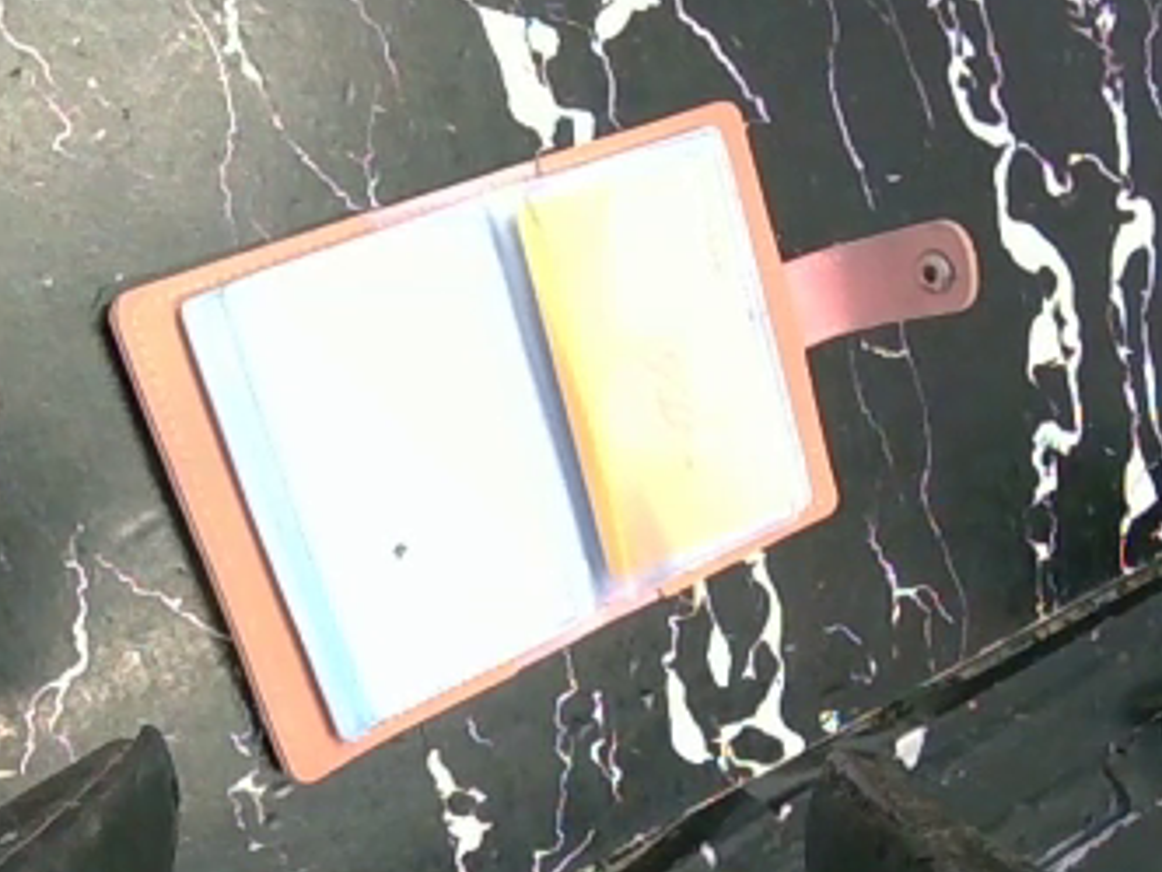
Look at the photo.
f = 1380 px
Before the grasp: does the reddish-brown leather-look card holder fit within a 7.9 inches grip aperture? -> Yes
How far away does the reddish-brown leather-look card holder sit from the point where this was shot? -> About 13.1 inches.
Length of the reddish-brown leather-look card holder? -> Best guess, 7.3 inches.
